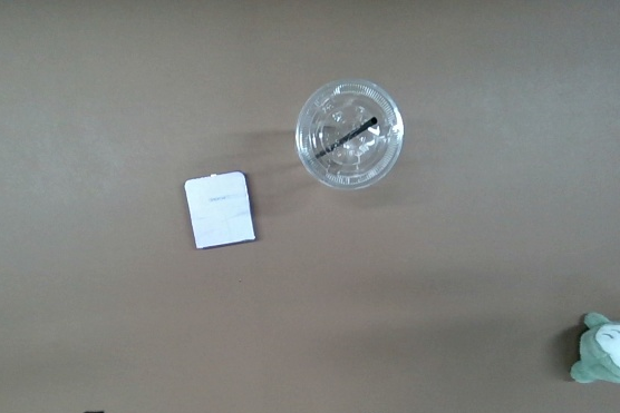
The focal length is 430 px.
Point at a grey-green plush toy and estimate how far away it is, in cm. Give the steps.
Location: (598, 351)
Opposite edges: (594, 313), (594, 381)
Span in the image = 381 - 313 = 68 px
Real span ≈ 8.8 cm
Depth = focal length × real span / span in the image = 430 × 8.8 / 68 = 55.6 cm
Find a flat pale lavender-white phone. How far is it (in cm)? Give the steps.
Location: (220, 210)
Opposite edges: (213, 174), (225, 245)
Span in the image = √((225 - 213)² + (245 - 174)²) = 72 px
Real span ≈ 8.9 cm
Depth = focal length × real span / span in the image = 430 × 8.9 / 72 = 53.2 cm
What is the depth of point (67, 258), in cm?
55.1
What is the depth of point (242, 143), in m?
0.53
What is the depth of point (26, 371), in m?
0.58
